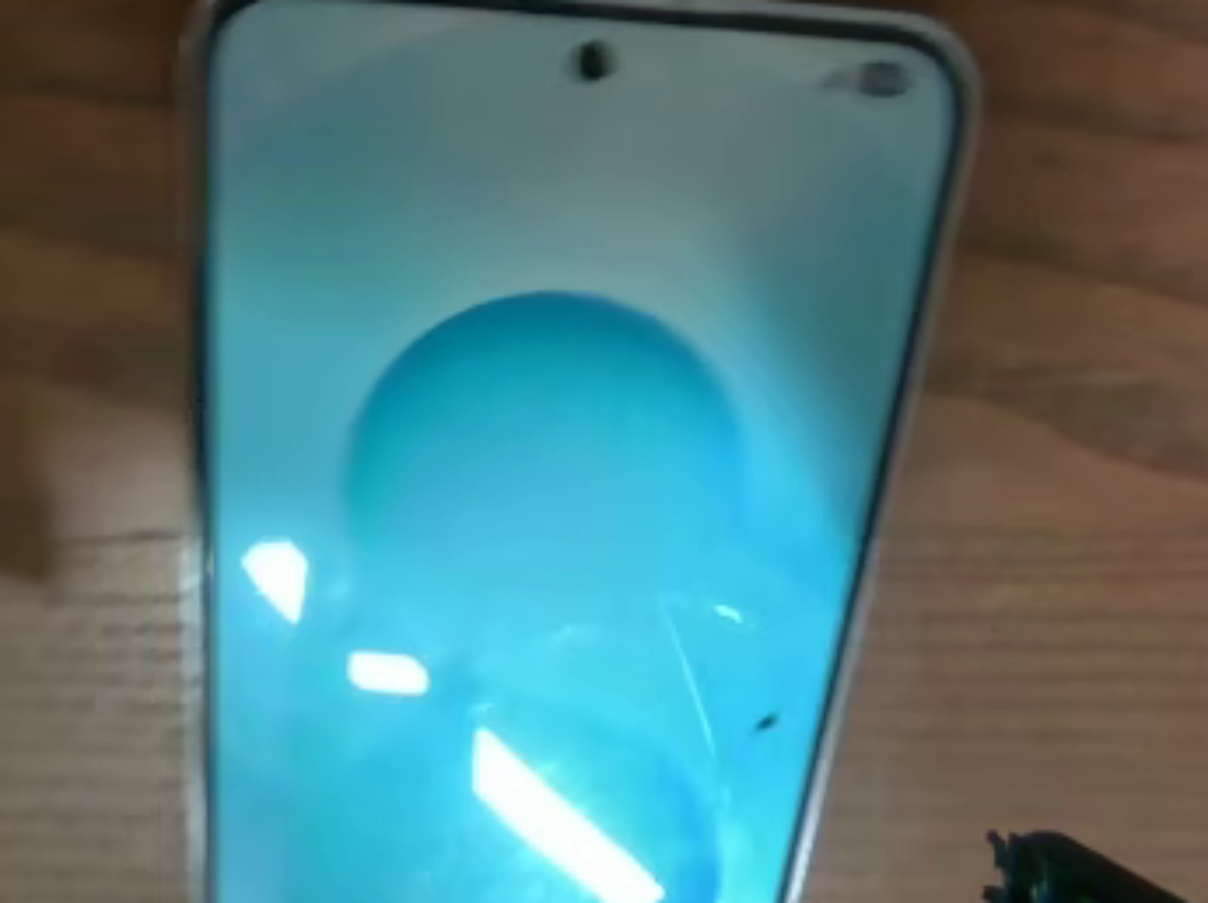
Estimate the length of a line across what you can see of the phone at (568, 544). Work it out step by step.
Physical span ≈ 6.8 cm
Endpoints: (204, 544), (866, 544)
Span in the image = 866 − 204 = 662 px
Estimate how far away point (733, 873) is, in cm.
13.2
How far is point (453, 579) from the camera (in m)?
0.116
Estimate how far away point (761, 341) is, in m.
0.108
